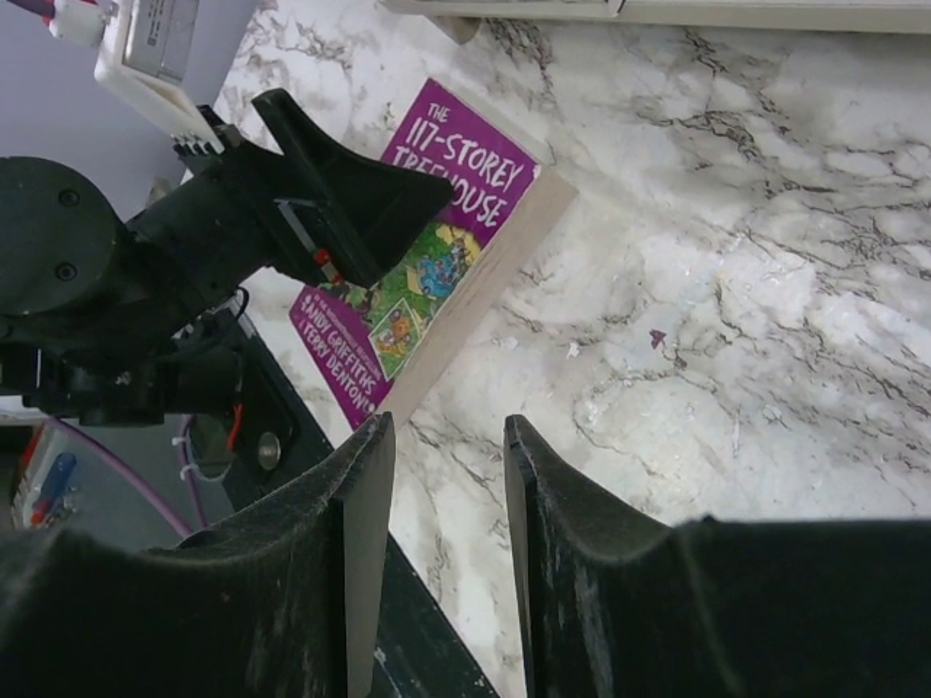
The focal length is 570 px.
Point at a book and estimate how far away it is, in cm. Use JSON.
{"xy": [383, 342], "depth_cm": 35.8}
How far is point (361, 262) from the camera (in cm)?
28.6
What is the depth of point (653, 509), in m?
0.28
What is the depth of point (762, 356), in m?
0.25
